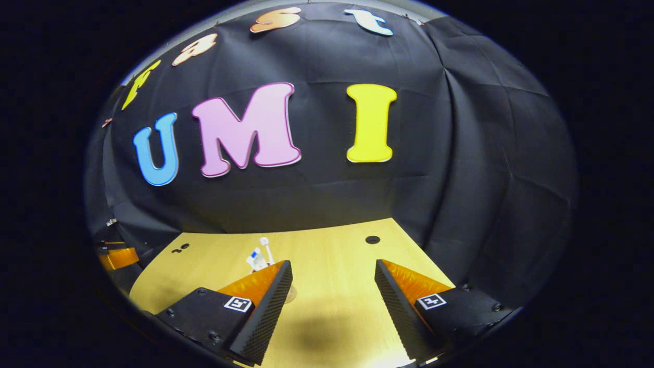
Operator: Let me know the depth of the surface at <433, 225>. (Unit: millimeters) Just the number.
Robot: 609
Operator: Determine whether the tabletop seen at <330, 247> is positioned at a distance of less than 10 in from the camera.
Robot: No
